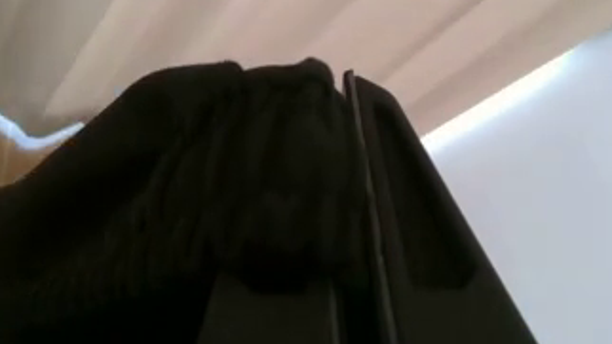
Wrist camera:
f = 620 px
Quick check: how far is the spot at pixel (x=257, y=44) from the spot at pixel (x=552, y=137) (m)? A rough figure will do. About 0.55 m apart.
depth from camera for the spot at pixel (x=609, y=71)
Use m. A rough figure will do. About 1.03 m from the camera.
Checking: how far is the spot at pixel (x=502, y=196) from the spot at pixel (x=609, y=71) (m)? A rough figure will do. I get 0.29 m.
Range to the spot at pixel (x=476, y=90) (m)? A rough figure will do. Depth: 1.26 m.
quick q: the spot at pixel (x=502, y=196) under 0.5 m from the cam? No
